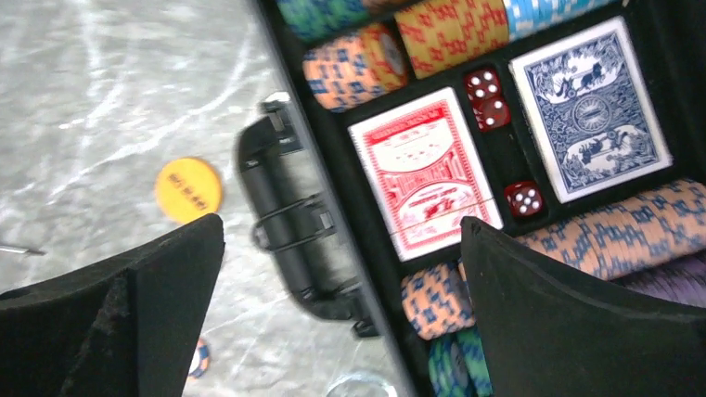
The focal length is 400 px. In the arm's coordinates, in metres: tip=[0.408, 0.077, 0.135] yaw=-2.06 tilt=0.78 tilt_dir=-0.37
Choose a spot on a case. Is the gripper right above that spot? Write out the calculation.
Case: pixel (679, 11)
Going straight down, the gripper lands at: (364, 190)
Gap right in the picture: about 0.161 m
Gap up in the picture: about 0.095 m
Picture right, in the arm's axes = (cos(yaw), sin(yaw)) = (cos(-2.06), sin(-2.06)) = (-0.470, -0.883)
Picture up, in the arm's axes = (-sin(yaw), cos(yaw)) = (0.883, -0.470)
Move = gap right * picture right + gap up * picture up = 0.161 * (-0.470, -0.883) + 0.095 * (0.883, -0.470) = (0.008, -0.187) m
New position = tip + move = (0.408, 0.077) + (0.008, -0.187) = (0.416, -0.110) m
Length of the move = sqrt(0.008^2 + (-0.187)^2) = 0.187 m
Lined up (within 0.02 m)? 0.187 >= 0.02, so no
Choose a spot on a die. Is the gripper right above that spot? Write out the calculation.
Die: pixel (523, 195)
Going straight down, the gripper lands at: (364, 190)
Gap right in the picture: about 0.095 m
Gap up in the picture: about -0.004 m
Picture right, in the arm's axes = (cos(yaw), sin(yaw)) = (cos(-2.06), sin(-2.06)) = (-0.470, -0.883)
Picture up, in the arm's axes = (-sin(yaw), cos(yaw)) = (0.883, -0.470)
Move = gap right * picture right + gap up * picture up = 0.095 * (-0.470, -0.883) + (-0.004) * (0.883, -0.470) = (-0.048, -0.082) m
New position = tip + move = (0.408, 0.077) + (-0.048, -0.082) = (0.360, -0.005) m
Length of the move = sqrt((-0.048)^2 + (-0.082)^2) = 0.095 m
Lined up (within 0.02 m)? 0.095 >= 0.02, so no
